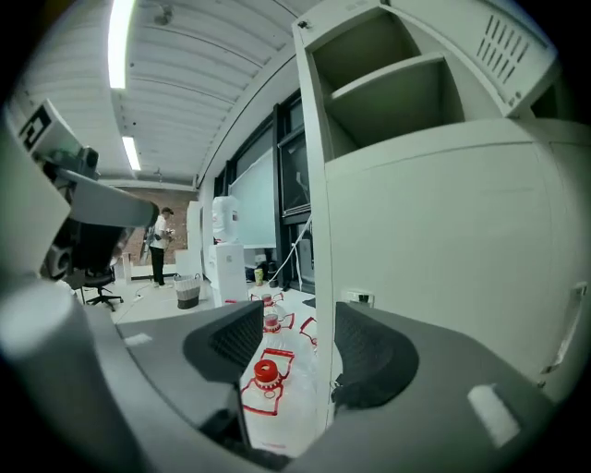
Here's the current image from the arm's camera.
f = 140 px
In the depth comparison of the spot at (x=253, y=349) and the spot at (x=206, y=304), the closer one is the spot at (x=253, y=349).
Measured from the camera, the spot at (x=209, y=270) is 9.2 feet away.
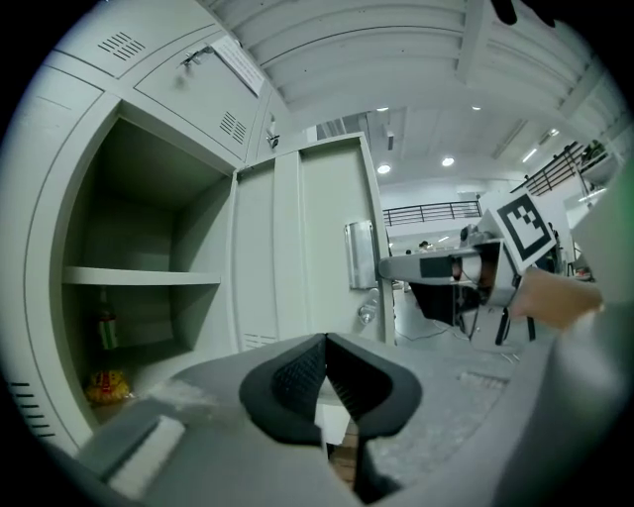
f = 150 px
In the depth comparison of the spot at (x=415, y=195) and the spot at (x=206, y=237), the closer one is the spot at (x=206, y=237).
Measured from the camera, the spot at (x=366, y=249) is 0.6 feet away.
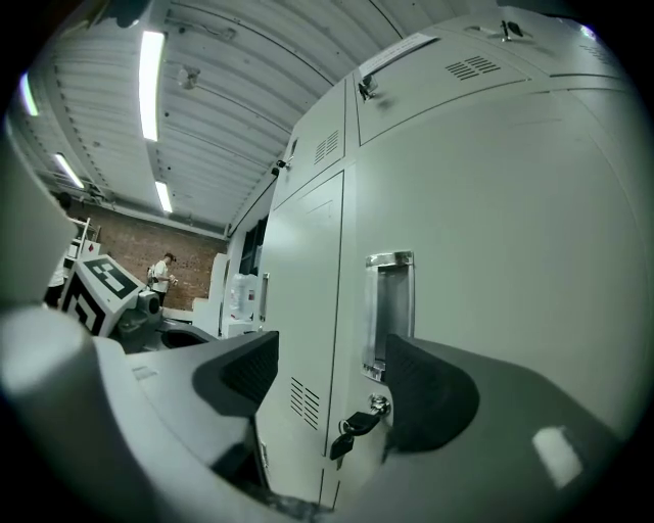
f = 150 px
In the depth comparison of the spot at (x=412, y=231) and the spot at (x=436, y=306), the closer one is the spot at (x=436, y=306).
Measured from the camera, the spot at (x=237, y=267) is 11.3 feet away.
